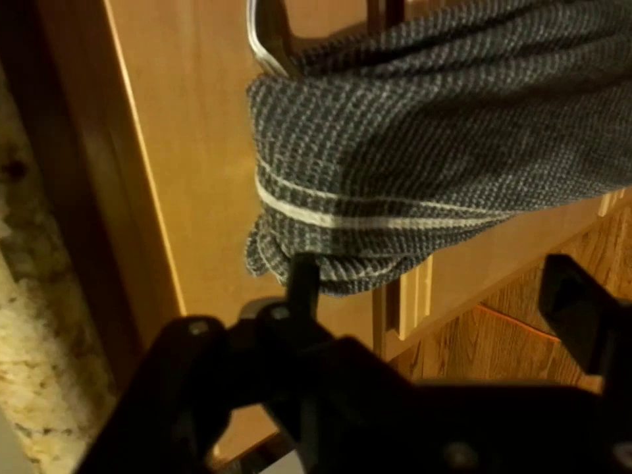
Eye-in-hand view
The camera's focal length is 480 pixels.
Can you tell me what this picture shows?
A dark grey cloth with pale stripes hangs by a metal handle on honey-coloured wooden cabinetry, with black gripper parts in front, a speckled stone surface to one side and a wood floor to the other.

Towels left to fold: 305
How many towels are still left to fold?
There are 305 towels left to fold.

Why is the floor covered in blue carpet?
The floor isn't blue carpet; it's brown wood with a visible grain.

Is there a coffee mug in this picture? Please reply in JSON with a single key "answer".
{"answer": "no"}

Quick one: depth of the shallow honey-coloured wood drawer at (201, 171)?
about 18.9 cm

